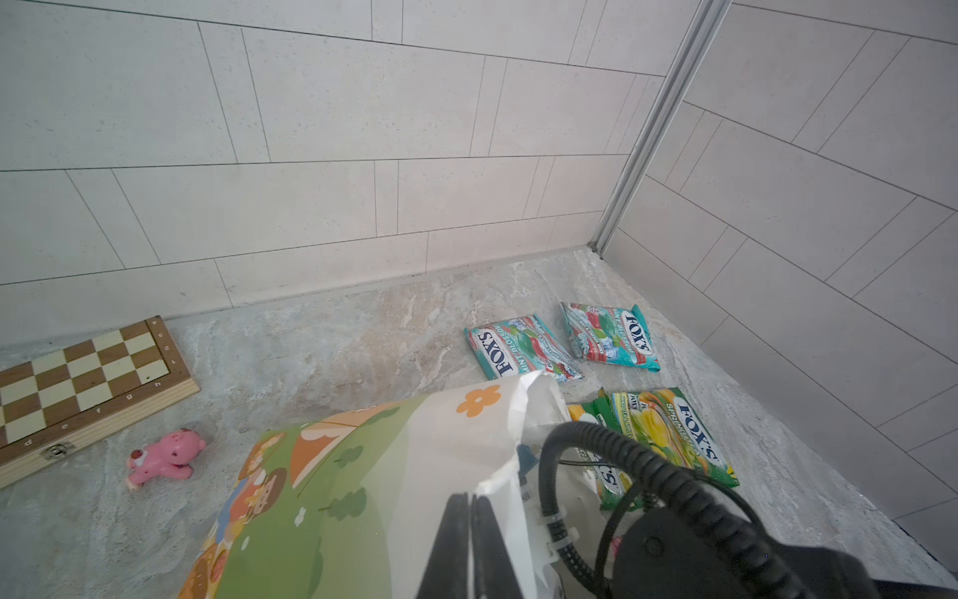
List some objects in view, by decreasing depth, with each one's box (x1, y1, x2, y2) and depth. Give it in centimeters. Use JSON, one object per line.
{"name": "teal red candy packet", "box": [561, 302, 661, 371], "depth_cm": 54.9}
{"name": "teal red candy packet", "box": [465, 314, 583, 382], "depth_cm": 50.6}
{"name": "yellow green candy packet", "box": [599, 387, 739, 487], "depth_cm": 45.7}
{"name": "pink plush toy", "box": [126, 429, 206, 490], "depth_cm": 33.6}

